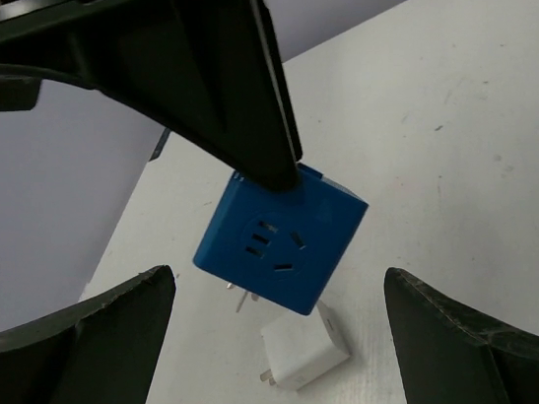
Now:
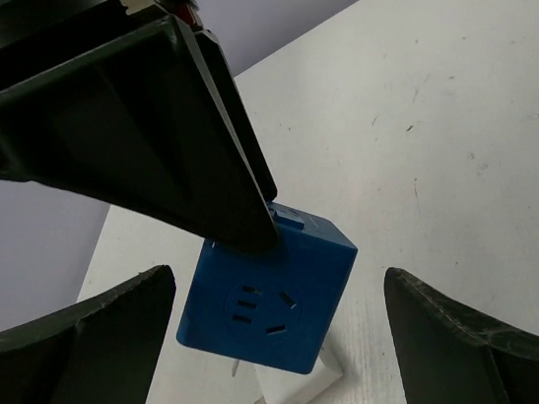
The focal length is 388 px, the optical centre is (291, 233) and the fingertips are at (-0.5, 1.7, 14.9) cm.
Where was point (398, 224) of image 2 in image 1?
[418, 218]
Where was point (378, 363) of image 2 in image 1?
[386, 347]
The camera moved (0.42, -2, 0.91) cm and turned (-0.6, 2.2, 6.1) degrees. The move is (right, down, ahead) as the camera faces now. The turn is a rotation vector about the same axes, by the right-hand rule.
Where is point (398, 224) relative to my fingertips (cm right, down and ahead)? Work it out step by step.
Match in image 1: (418, 218)
Lens distortion: small
With the camera's turn undone = (418, 218) rotated by (0.6, -2.2, -6.1) degrees = (399, 202)
Shift in y = 202 - 224 = -22 px
Pixels from centre = 202 - 233 = -31 px
Depth = (focal length · move down - pixels from centre · move ahead) / shift = (388 · (-2) - (-31) · 0.91) / (-22) = (-776 - (-28.21)) / (-22) = -747.79 / (-22) = 34.0 cm
Right of the camera = (x - centre x) · depth / focal length = (398 - 291) · 34.0 / 388 = 9.4 cm
Down from the camera = (y - centre y) · depth / focal length = (224 - 233) · 34.0 / 388 = -0.8 cm
From the fingertips = (right, down, depth) - fingertips = (9.4, -0.8, 34.0) - (-0.5, 1.7, 14.9) = (9.9, -2.5, 19.1) cm
Between the fingers? no
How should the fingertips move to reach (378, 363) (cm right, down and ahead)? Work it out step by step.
Match in image 1: (386, 347)
Lens distortion: small
With the camera's turn undone = (386, 347) rotated by (0.6, -2.2, -6.1) degrees = (381, 332)
Shift in y = 332 - 363 = -31 px
Pixels from centre = 332 - 233 = 99 px
Depth = (focal length · move down - pixels from centre · move ahead) / shift = (388 · (-2) - 99 · 0.91) / (-31) = (-776 - 90.09) / (-31) = -866.09 / (-31) = 27.9 cm
Right of the camera = (x - centre x) · depth / focal length = (378 - 291) · 27.9 / 388 = 6.3 cm
Down from the camera = (y - centre y) · depth / focal length = (363 - 233) · 27.9 / 388 = 9.3 cm
From the fingertips = (right, down, depth) - fingertips = (6.3, 9.3, 27.9) - (-0.5, 1.7, 14.9) = (6.8, 7.6, 13.0) cm
Between the fingers? no
